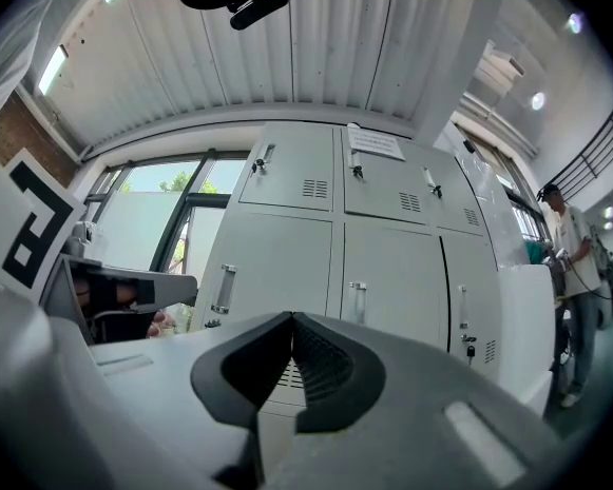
The range offset of point [253, 98] beyond point [272, 191] is 75.3 centimetres.
The range from the camera to the white paper label at [374, 143] is 51.0 centimetres.
The camera sees point [313, 92] at a depth of 111.7 centimetres.
